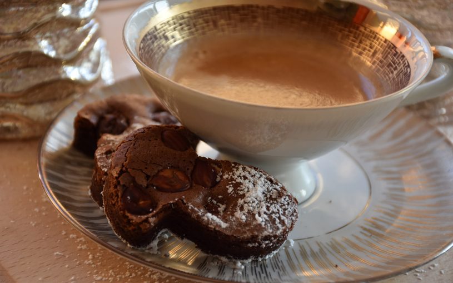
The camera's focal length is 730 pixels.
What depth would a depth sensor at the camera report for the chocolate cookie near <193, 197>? Approximately 21.1 cm
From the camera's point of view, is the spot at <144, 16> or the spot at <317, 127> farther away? The spot at <144, 16>
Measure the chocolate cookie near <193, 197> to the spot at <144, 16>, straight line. Approximately 6.9 cm
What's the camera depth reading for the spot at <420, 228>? Approximately 23.3 cm
